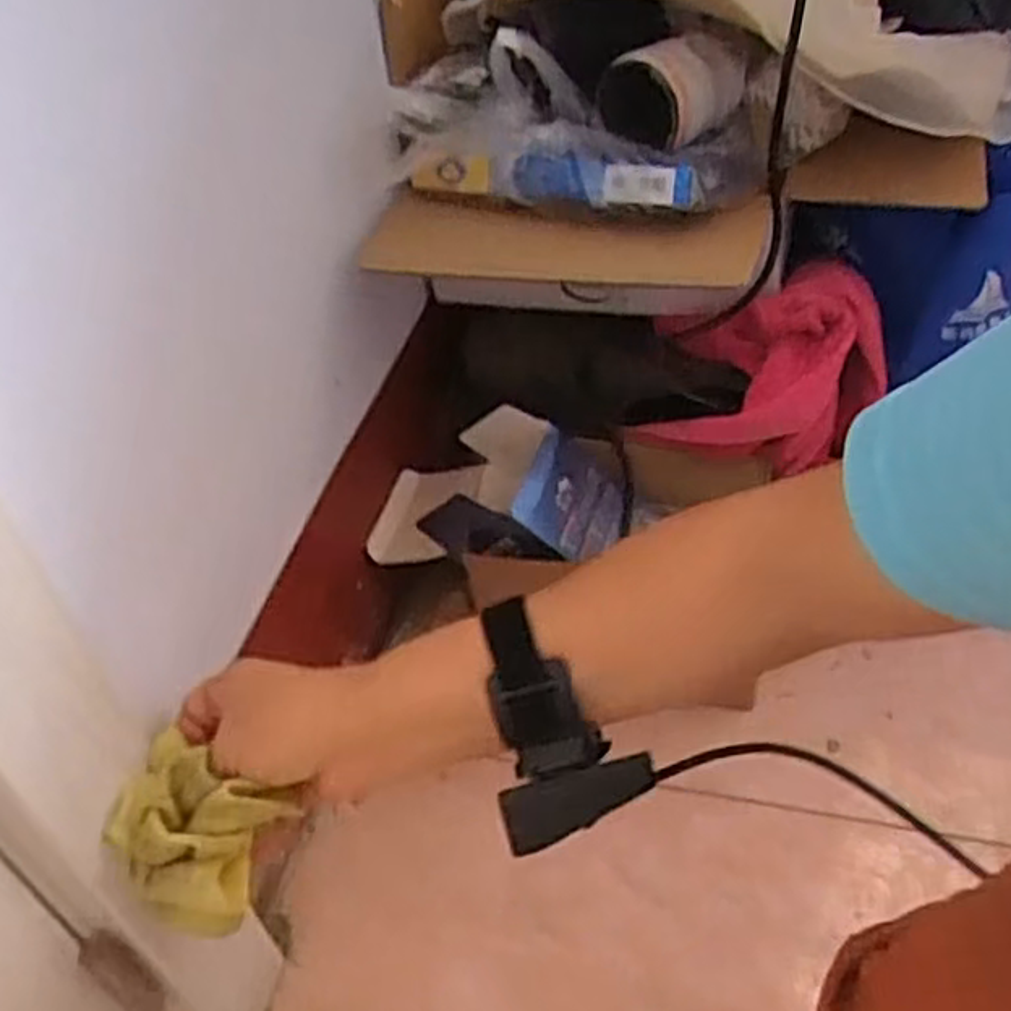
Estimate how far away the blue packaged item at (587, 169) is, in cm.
67.7
